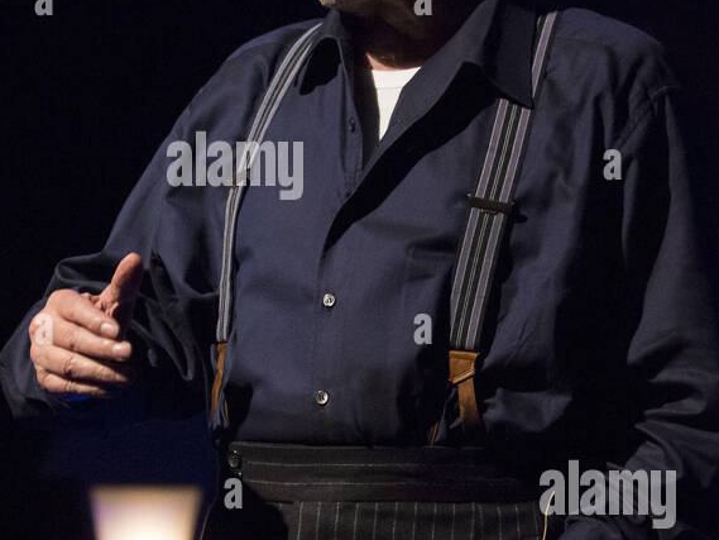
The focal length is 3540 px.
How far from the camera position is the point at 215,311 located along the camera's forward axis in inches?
192

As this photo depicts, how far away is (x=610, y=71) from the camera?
464cm

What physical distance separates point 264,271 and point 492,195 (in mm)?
360

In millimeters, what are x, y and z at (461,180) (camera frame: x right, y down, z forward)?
(133, -116, 4596)

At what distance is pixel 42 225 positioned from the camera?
663 cm

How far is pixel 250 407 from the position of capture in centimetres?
466

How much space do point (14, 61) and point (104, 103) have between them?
184 millimetres

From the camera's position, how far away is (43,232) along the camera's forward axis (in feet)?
21.8

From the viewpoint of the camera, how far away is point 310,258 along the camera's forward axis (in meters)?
4.65

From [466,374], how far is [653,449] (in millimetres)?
268

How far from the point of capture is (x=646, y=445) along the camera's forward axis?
4.48m

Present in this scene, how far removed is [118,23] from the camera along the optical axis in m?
6.44

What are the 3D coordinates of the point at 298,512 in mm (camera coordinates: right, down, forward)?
(-78, 311, 4536)

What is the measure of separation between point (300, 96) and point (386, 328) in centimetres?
59

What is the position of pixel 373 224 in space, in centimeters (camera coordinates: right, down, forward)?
(2, -6, 461)

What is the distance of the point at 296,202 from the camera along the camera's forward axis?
4.74 meters

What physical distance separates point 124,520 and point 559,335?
1827 millimetres

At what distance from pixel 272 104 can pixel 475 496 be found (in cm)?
78
